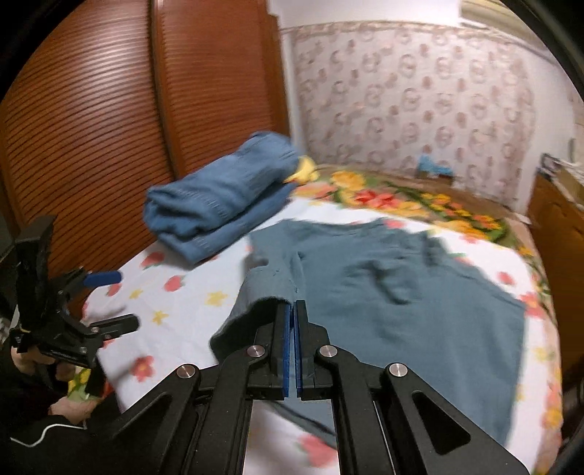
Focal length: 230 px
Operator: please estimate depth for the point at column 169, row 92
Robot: 547 millimetres
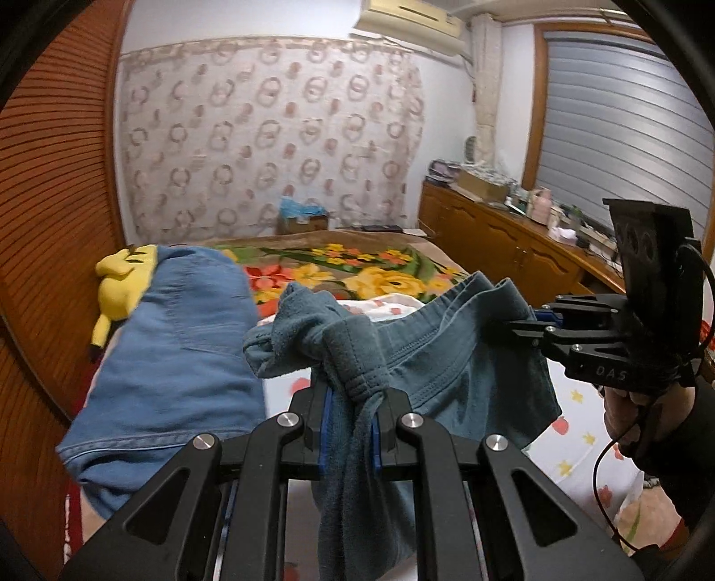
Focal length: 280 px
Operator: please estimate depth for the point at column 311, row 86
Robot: 1402 millimetres
